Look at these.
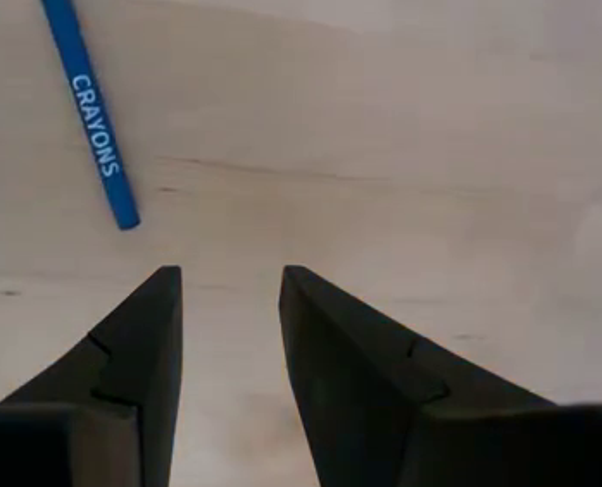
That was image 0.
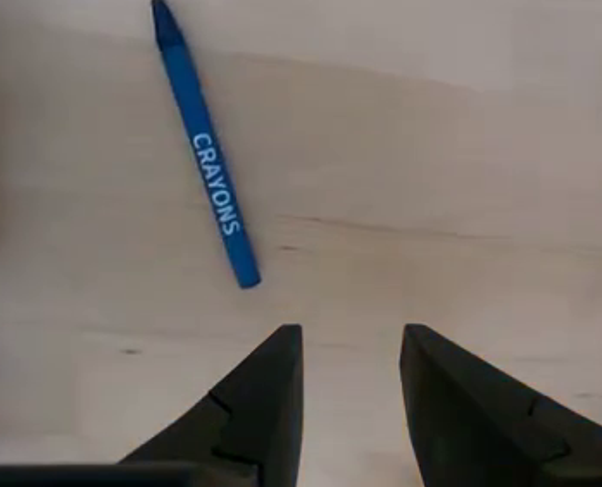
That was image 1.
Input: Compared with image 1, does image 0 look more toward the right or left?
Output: right
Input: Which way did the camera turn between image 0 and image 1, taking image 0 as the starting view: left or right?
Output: left
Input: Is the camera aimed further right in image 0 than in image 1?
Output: yes
